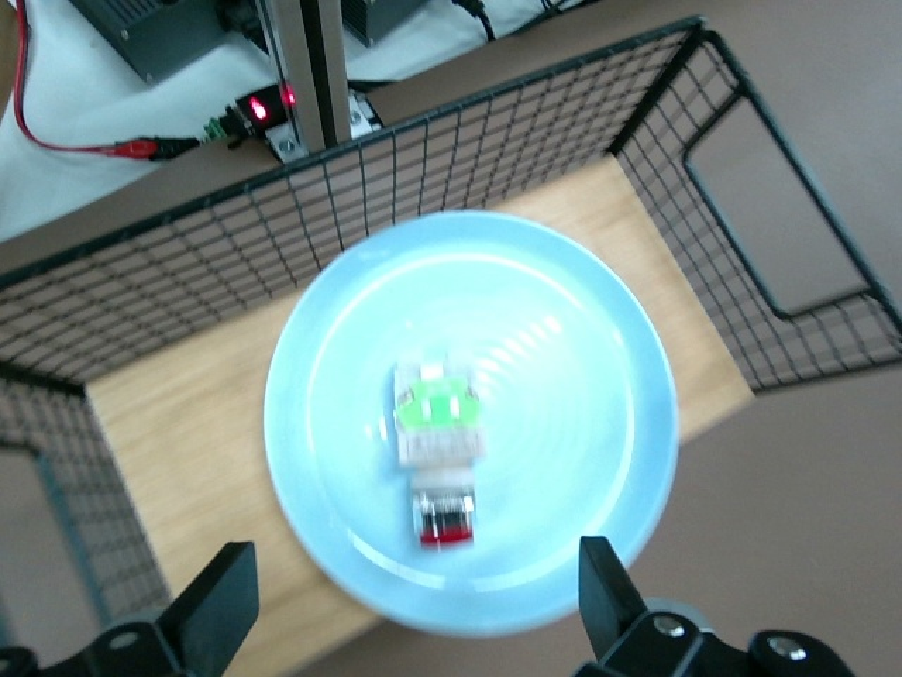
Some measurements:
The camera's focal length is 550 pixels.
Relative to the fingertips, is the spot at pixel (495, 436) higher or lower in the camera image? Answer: higher
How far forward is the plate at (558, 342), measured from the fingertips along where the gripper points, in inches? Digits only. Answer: 4.4
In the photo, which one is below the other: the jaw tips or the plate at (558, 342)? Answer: the jaw tips
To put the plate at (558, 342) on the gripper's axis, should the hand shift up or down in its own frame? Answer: up
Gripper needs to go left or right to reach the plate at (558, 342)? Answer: right
